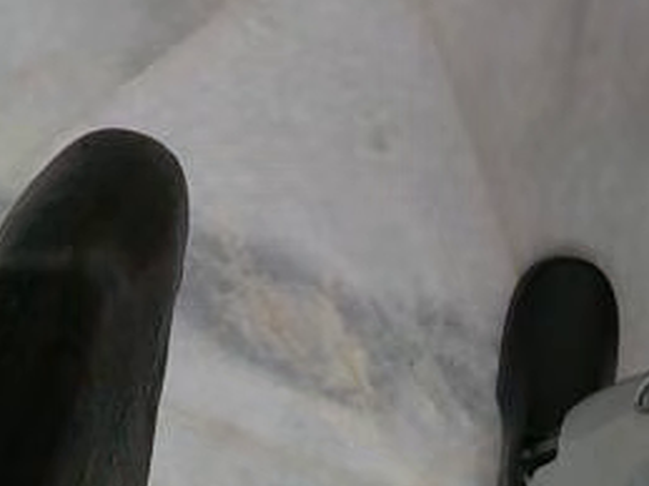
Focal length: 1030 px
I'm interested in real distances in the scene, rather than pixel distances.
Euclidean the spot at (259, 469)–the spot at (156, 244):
59 cm.
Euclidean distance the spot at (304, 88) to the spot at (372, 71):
4 cm.
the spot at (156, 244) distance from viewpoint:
9 cm.
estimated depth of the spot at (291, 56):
64 cm.
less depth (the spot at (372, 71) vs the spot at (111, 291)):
The spot at (111, 291).
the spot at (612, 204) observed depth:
63 cm.
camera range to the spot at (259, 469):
66 cm.
